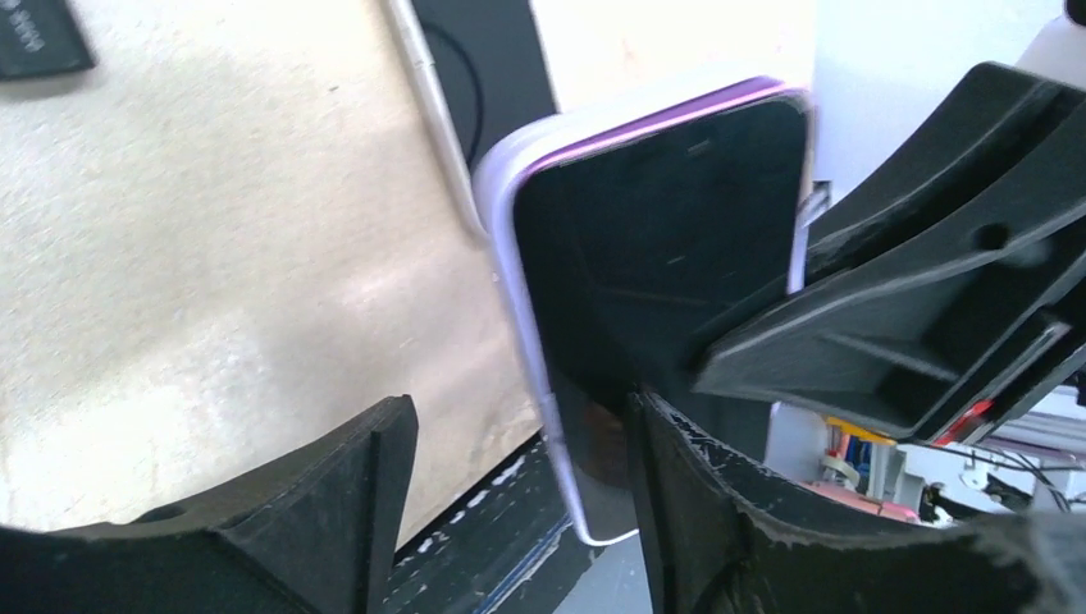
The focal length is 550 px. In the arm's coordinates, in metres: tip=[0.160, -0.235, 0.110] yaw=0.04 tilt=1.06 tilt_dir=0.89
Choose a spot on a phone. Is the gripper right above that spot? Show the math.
Phone: pixel (639, 191)
Where the gripper would land: (522, 405)
Offset right in the picture ≈ -0.010 m (measured in the arm's xy plane; from this camera angle, the point appears right of the landing spot)
Offset up in the picture ≈ 0.053 m
Picture right, in the arm's axes = (cos(yaw), sin(yaw)) = (cos(0.04), sin(0.04)) = (0.999, 0.040)
Picture up, in the arm's axes = (-sin(yaw), cos(yaw)) = (-0.040, 0.999)
Move = offset right × picture right + offset up × picture up = -0.010 × (0.999, 0.040) + 0.053 × (-0.040, 0.999) = (-0.012, 0.053) m
Goal = tip + move = (0.160, -0.235) + (-0.012, 0.053) = (0.148, -0.182) m
Length of the move = √((-0.012)² + 0.053²) = 0.054 m
Lined up (within 0.02 m)? 0.054 ≥ 0.02, so no
